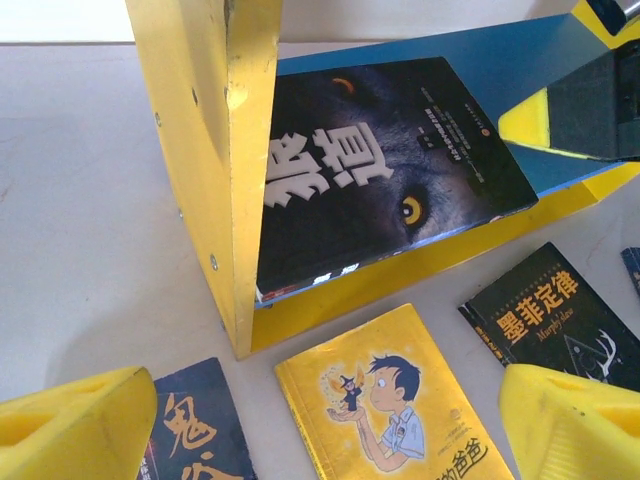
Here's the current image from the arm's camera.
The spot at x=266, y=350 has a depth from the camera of 36 cm.
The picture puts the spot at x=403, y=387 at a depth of 35 cm.
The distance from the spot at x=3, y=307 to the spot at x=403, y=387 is 36 cm.
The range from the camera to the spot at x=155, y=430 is 30 cm.
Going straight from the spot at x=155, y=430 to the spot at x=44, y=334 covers 13 cm.
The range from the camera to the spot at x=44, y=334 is 33 cm.
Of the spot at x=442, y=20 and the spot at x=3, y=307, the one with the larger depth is the spot at x=442, y=20.
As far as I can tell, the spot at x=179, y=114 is 18 cm from the camera.
